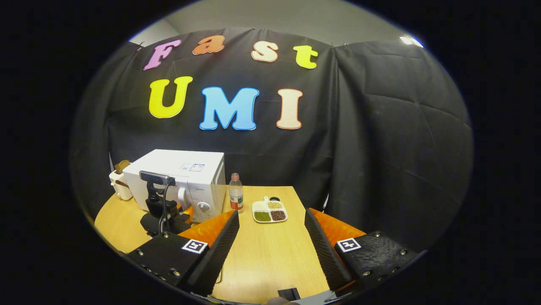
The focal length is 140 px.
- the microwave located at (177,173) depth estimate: 0.370 metres.
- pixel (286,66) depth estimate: 0.712 metres.
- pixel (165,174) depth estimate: 0.349 metres.
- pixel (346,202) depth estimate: 0.679 metres.
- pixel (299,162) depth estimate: 0.876 metres.
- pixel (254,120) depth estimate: 0.776 metres.
